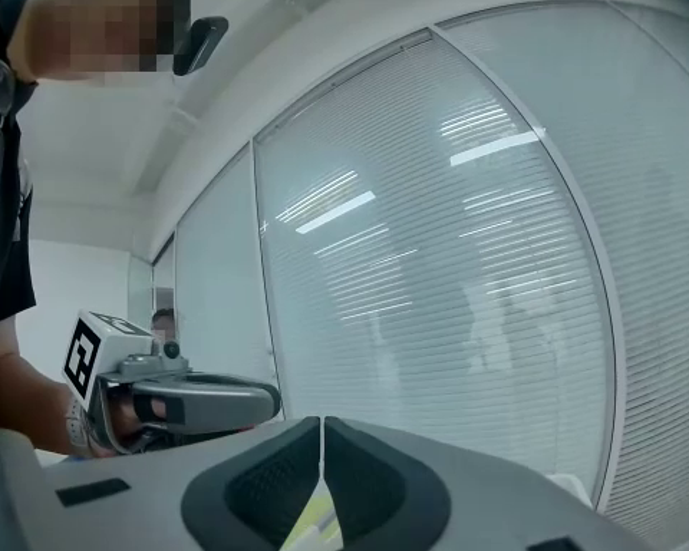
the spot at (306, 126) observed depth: 0.955 meters
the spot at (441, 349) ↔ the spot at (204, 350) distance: 1.272 meters
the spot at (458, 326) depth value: 0.549 meters
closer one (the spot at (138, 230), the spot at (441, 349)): the spot at (441, 349)
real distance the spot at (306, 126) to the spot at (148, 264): 2.389 meters
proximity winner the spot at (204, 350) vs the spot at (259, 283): the spot at (259, 283)
